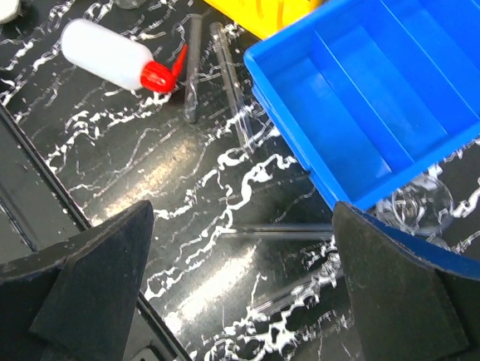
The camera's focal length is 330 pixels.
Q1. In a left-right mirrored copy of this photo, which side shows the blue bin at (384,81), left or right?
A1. Left.

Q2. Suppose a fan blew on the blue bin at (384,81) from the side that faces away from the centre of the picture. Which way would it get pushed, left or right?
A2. Left.

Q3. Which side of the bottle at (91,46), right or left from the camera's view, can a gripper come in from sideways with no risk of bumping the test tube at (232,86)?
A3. Left.

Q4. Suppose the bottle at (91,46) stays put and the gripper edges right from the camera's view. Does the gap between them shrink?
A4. No.

